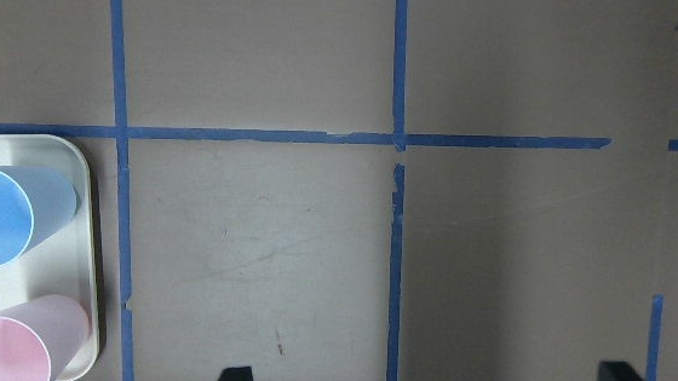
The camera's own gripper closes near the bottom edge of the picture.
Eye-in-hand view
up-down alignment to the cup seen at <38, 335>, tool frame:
9 cm down.
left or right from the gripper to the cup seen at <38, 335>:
Left.
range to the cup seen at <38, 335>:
42 cm.
